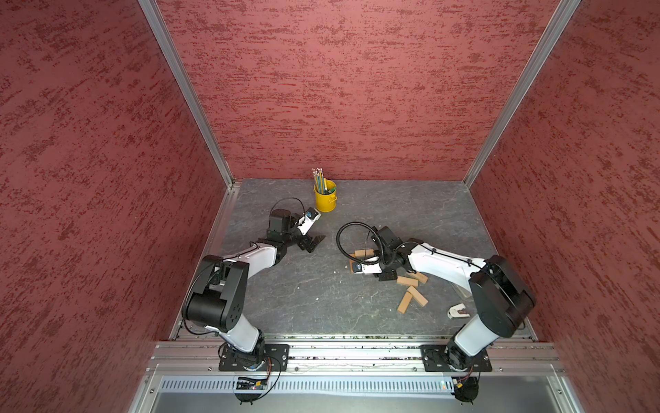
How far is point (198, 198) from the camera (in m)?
0.997
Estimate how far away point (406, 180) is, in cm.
125.4
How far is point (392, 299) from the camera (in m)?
0.877
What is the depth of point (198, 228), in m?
1.009
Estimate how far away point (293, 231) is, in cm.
81.8
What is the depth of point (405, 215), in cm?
111.3
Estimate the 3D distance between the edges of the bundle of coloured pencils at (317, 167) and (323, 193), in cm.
11.2
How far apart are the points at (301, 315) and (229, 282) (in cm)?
43.5
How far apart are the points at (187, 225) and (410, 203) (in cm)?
93.5
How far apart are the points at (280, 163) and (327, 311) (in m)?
0.701
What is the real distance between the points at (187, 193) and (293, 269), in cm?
49.1
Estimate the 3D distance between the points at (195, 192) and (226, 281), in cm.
61.0
